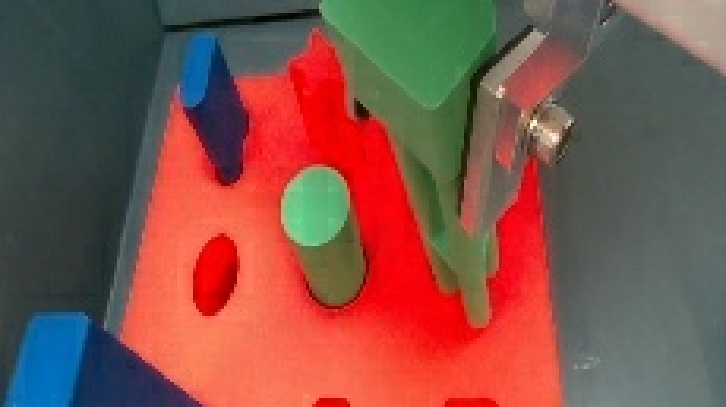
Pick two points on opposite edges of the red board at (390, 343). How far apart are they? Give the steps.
Real span: about 22.7 cm
Edge pixels: (125, 336), (554, 348)
Apparent span = sqrt((554 - 125)^2 + (348 - 336)^2) = 429 px
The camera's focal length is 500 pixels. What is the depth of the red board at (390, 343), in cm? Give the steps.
Depth = focal length * real span / apparent span = 500 * 22.7 / 429 = 26.5 cm
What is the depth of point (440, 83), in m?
0.10
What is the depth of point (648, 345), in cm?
29.1
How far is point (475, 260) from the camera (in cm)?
17.8
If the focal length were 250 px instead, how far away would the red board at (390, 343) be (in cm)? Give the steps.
Depth = focal length * real span / apparent span = 250 * 22.7 / 429 = 13.2 cm
